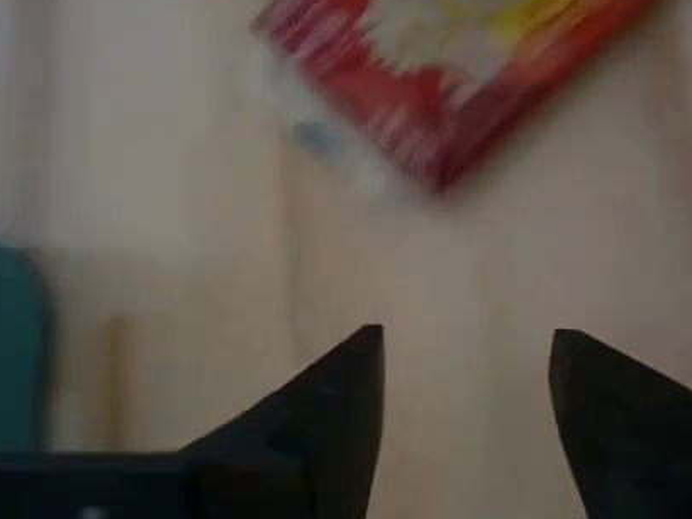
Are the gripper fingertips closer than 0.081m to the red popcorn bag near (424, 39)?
No.
